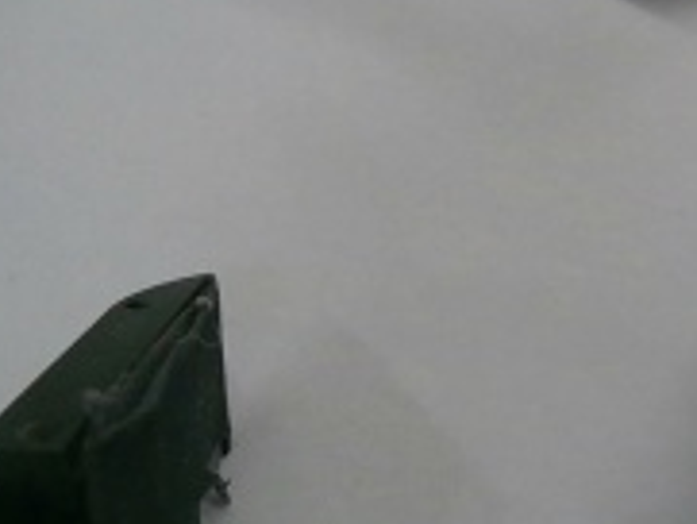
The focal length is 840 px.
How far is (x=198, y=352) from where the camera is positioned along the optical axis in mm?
87

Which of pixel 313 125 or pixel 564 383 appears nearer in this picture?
pixel 564 383

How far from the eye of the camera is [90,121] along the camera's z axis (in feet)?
0.46

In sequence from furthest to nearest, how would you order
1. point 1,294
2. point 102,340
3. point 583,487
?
point 1,294, point 583,487, point 102,340

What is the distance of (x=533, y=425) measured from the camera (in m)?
0.11

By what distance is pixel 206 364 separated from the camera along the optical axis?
90 millimetres

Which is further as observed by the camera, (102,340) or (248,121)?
(248,121)

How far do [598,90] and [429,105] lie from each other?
28mm

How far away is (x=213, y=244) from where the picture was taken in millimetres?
127

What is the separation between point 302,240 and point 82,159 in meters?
0.04

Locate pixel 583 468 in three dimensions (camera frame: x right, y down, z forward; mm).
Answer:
(30, 27, 104)

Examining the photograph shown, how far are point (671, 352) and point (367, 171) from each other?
0.173 feet

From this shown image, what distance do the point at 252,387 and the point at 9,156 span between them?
57 mm

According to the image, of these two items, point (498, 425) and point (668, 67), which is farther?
point (668, 67)

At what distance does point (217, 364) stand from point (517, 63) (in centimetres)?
7.5

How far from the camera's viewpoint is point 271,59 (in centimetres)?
14.4

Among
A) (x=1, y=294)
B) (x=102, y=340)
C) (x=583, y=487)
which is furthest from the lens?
(x=1, y=294)

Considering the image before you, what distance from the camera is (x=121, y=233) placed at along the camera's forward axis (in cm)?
12.9

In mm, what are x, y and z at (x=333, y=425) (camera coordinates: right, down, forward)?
(-2, 22, 111)

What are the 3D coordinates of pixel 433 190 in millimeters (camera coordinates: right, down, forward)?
(13, -11, 128)

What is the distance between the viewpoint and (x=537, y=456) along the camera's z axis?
0.11 metres

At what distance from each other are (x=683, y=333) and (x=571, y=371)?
0.02 metres

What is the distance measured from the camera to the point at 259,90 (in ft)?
0.46
